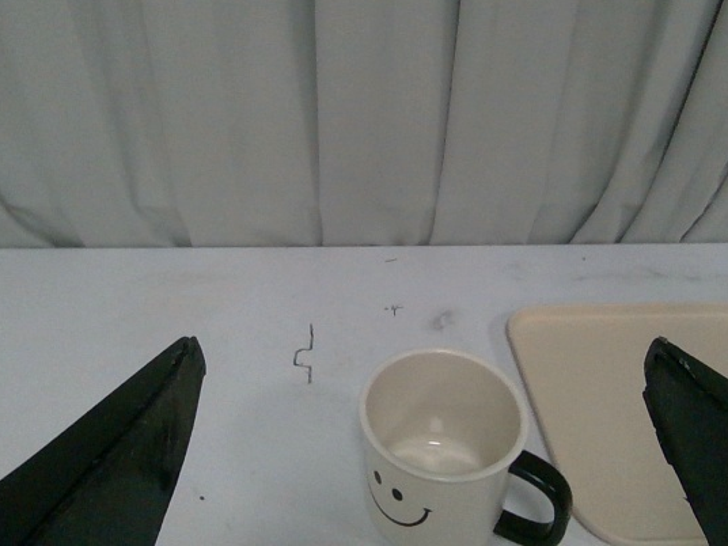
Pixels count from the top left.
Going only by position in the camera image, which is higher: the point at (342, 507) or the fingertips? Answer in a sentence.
In the camera image, the fingertips appear higher than the point at (342, 507).

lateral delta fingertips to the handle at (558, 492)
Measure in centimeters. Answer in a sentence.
The lateral move that lines the hand up with the handle at (558, 492) is 9.4 centimeters right.

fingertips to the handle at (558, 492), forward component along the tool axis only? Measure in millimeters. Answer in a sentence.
Along where the gripper points, the separation between its tips and the handle at (558, 492) is 98 millimeters.

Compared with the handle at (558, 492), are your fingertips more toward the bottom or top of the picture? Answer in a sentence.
The fingertips are closer to the top edge than the handle at (558, 492).

